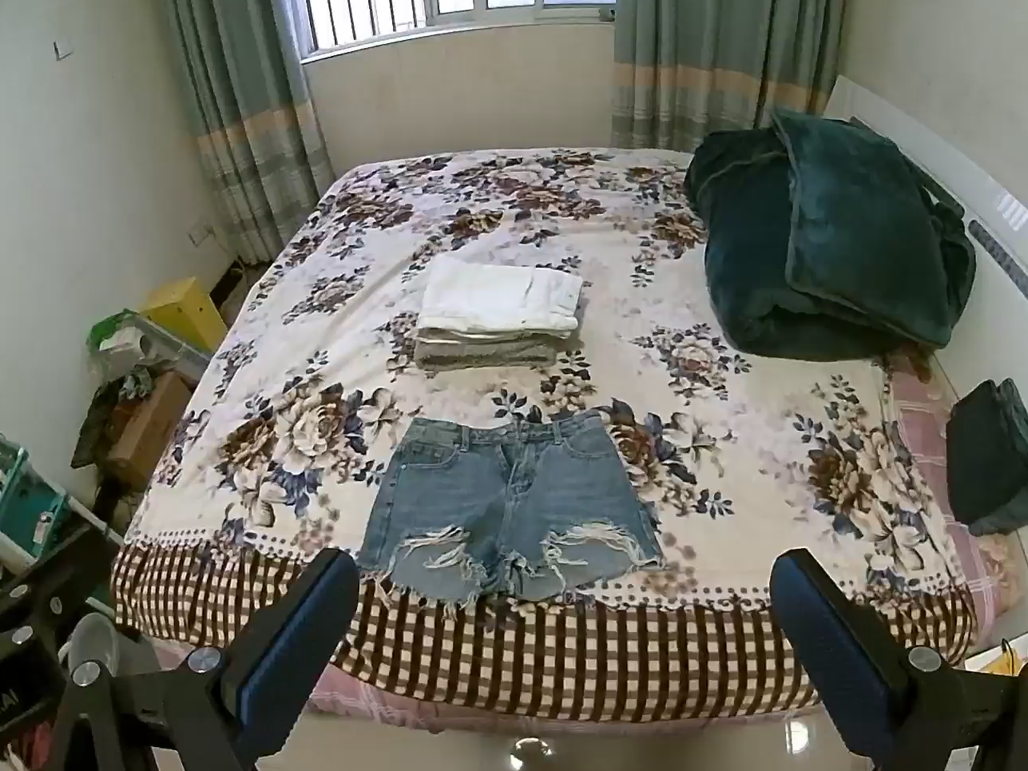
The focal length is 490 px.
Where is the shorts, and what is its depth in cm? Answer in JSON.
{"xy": [529, 511], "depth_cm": 77.1}
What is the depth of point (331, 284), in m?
1.188
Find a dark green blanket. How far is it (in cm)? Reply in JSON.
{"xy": [831, 256], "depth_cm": 81.2}
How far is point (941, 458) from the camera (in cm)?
84.1
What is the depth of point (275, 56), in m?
1.380
